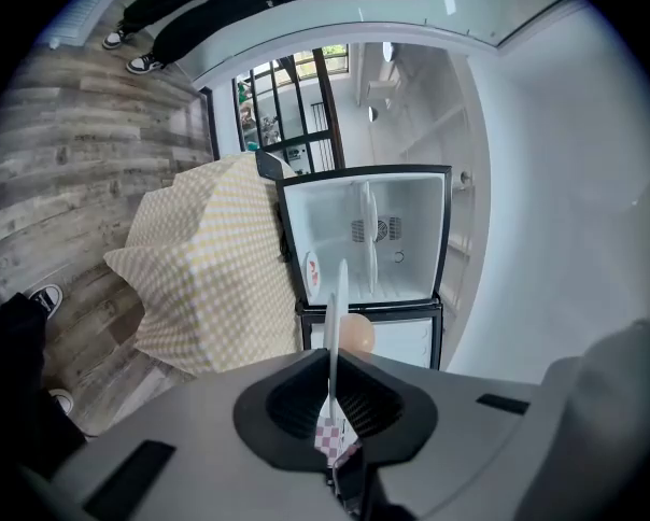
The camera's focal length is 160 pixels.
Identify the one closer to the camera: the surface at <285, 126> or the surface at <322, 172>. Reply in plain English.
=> The surface at <322, 172>.
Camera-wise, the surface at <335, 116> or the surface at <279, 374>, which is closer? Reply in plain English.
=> The nearer one is the surface at <279, 374>.
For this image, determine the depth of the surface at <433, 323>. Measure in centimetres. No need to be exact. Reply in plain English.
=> 43 cm, roughly.
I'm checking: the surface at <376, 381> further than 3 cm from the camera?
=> Yep.
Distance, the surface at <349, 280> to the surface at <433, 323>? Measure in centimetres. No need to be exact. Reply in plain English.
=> approx 34 cm
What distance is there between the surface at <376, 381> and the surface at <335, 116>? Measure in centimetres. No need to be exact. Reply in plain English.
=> They're about 138 cm apart.
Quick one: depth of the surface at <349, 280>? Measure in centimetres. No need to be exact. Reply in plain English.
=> That's 64 cm.
